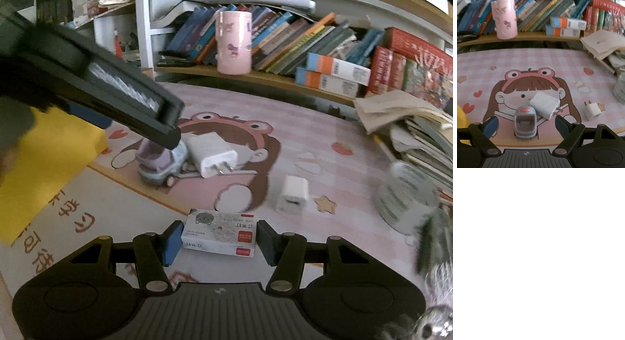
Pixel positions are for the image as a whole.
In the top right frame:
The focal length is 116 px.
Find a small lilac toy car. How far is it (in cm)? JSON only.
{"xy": [525, 122], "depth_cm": 18.6}
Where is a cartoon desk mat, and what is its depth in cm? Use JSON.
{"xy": [527, 63], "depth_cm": 36.9}
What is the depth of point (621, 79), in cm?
25.0
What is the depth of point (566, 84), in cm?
29.7
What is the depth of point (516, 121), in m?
0.187
